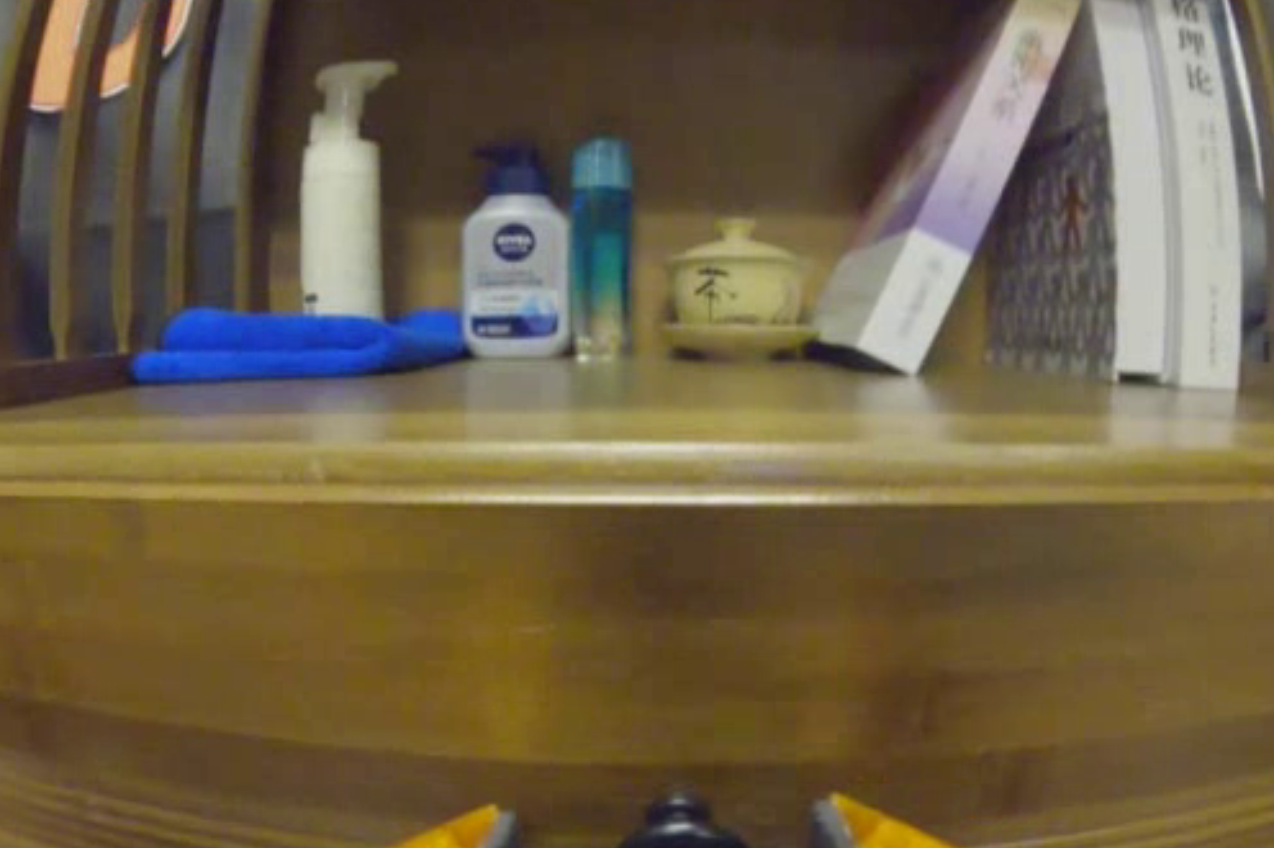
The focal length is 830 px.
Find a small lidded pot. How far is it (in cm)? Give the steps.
Position in the image: (738, 283)
Edge pixels: (669, 287), (802, 287)
Span in the image = 802 - 669 = 133 px
Physical span ~ 7.1 cm
Distance from the camera = focal length * physical span / span in the image = 830 * 7.1 / 133 = 44.3 cm
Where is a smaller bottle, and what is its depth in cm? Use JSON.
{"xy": [514, 255], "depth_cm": 45.0}
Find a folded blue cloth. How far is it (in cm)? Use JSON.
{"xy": [296, 343], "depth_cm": 35.9}
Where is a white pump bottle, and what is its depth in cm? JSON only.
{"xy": [342, 191], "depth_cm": 40.7}
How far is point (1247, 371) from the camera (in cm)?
31.5
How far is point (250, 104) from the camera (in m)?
0.445
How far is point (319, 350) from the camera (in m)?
0.354
